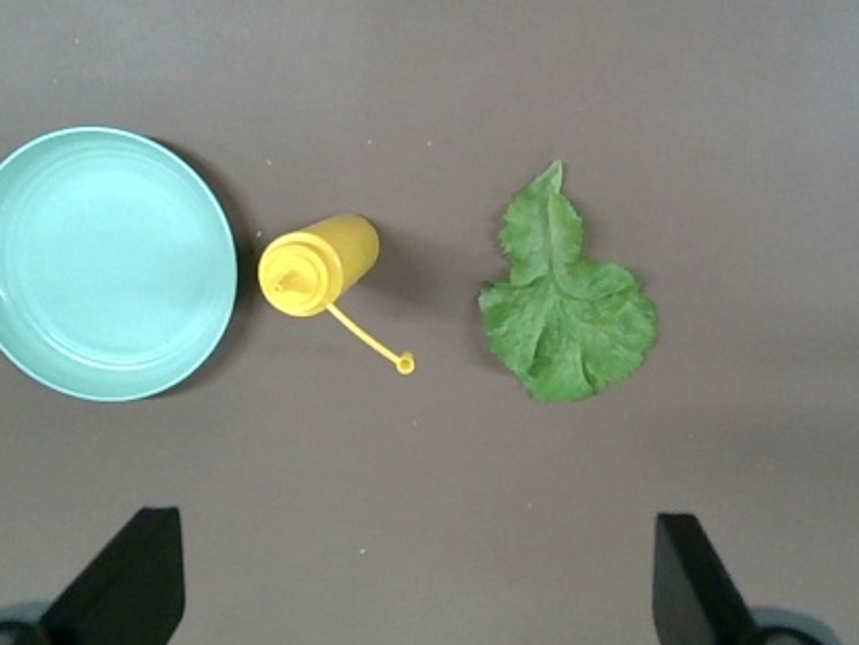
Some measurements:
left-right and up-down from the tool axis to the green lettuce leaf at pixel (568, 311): right by 79 millimeters, down by 40 millimeters
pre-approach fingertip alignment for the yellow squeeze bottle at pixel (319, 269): left by 73 millimeters, up by 11 millimeters
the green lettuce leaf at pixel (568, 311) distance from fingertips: 418 millimeters
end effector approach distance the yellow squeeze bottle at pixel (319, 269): 278 millimeters
